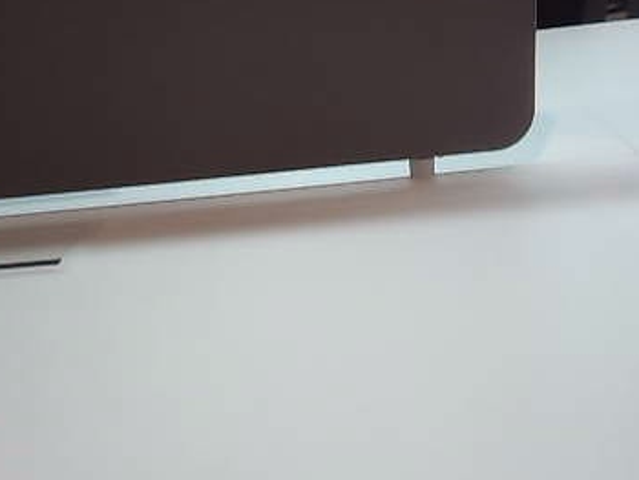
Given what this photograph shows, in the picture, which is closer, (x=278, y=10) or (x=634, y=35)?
(x=278, y=10)

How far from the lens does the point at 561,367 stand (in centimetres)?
47.3

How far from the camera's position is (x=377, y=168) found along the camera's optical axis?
83.4 centimetres

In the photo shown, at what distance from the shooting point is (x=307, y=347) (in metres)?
0.523

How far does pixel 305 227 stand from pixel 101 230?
7.71 inches

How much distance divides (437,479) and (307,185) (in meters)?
0.474

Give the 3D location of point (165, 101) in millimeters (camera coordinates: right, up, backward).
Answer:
(-144, 129, -772)

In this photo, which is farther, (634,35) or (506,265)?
(634,35)

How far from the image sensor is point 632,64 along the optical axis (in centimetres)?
118.1

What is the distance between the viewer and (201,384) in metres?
0.491

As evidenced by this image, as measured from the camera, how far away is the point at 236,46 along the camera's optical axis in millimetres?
751

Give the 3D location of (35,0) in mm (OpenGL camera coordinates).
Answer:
(-250, 211, -729)

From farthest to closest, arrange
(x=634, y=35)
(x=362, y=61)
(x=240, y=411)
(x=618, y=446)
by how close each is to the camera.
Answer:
1. (x=634, y=35)
2. (x=362, y=61)
3. (x=240, y=411)
4. (x=618, y=446)

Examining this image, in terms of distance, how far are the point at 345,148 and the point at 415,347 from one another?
0.326m

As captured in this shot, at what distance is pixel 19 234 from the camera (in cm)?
77.6

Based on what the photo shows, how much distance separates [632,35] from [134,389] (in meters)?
1.156

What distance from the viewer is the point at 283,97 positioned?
30.42 inches

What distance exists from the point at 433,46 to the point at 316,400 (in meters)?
0.406

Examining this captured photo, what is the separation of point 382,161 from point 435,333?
0.999 ft

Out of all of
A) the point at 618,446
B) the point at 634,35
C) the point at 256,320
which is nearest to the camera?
the point at 618,446

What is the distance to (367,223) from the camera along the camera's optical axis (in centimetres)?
71.9

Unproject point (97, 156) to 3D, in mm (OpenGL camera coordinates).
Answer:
(-214, 81, -794)

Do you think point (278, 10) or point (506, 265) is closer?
point (506, 265)
